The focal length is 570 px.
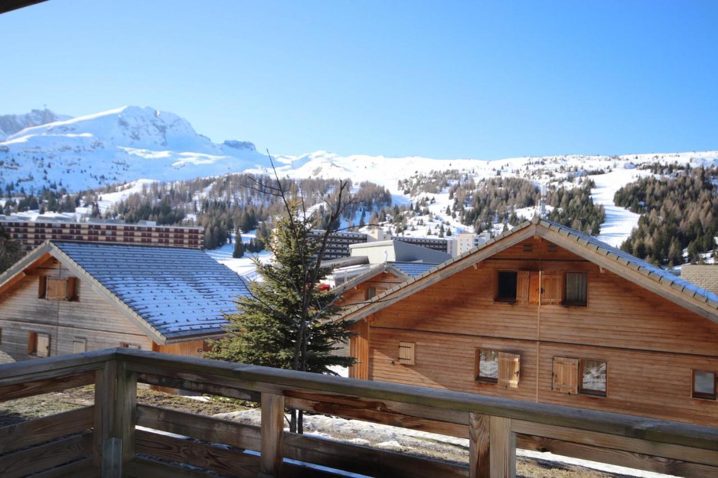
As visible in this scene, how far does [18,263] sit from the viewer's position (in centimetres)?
2133

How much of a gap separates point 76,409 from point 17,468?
42 centimetres

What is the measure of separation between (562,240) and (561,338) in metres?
2.77

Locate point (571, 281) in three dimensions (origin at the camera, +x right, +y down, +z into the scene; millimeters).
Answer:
(5748, 1151, 15398)

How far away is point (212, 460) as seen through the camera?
10.5 ft

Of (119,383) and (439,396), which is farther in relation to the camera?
(119,383)

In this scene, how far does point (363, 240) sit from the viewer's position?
63594 mm

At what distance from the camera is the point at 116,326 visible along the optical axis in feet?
63.8

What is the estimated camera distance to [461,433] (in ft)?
8.46

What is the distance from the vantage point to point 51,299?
2080cm

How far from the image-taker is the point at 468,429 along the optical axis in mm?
2543

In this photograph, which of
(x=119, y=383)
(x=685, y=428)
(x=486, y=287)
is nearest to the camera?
(x=685, y=428)

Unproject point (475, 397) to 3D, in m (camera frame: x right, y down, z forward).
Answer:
(0.51, 0.70, 2.52)

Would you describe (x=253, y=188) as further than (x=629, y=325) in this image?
No

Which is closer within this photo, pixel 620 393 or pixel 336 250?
pixel 620 393

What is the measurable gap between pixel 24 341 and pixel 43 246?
4261 mm

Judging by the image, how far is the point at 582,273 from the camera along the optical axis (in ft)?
49.9

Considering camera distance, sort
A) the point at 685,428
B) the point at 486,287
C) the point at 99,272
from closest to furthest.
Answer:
the point at 685,428 → the point at 486,287 → the point at 99,272

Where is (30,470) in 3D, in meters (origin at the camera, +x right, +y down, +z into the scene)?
(-1.77, 1.25, 3.08)

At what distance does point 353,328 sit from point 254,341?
246 inches

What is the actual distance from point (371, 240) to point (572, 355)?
141ft

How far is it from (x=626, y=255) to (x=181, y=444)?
14.8 meters

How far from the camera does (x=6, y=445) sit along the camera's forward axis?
9.58 ft
